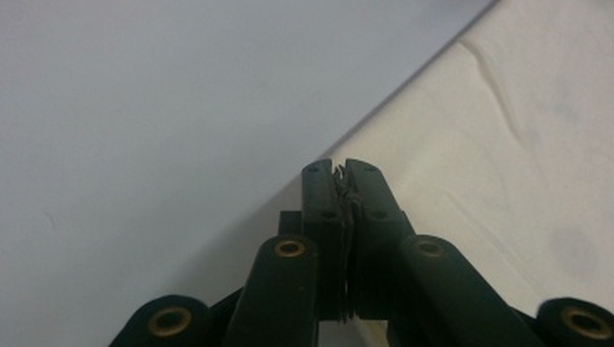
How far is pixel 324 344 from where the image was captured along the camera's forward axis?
0.107 metres

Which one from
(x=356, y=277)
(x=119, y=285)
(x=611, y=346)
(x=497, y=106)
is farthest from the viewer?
(x=497, y=106)

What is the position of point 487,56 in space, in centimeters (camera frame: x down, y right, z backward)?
(-6.6, 10.2, -20.7)

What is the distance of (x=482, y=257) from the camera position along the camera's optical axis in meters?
0.136

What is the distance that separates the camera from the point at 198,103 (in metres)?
0.169

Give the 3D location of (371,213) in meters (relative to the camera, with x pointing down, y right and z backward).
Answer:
(0.009, 0.015, -0.084)

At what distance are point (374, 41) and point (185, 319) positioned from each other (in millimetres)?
184

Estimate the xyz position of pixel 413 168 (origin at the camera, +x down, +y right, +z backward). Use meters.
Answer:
(-0.002, 0.048, -0.163)

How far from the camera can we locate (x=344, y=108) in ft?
0.578

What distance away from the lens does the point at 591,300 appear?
5.35 inches

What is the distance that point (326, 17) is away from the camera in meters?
0.210

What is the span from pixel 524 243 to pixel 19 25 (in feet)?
0.850

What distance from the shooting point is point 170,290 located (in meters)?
0.125

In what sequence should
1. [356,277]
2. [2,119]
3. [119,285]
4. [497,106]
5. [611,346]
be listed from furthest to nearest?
1. [497,106]
2. [2,119]
3. [119,285]
4. [356,277]
5. [611,346]

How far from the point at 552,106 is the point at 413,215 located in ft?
0.359

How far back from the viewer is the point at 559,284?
5.27 inches

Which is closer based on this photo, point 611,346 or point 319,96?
point 611,346

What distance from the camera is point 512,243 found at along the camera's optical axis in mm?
142

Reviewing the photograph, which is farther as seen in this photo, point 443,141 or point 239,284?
point 443,141

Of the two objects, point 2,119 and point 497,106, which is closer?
point 2,119

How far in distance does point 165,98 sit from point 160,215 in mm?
60

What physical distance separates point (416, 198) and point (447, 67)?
0.086m

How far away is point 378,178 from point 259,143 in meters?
0.071
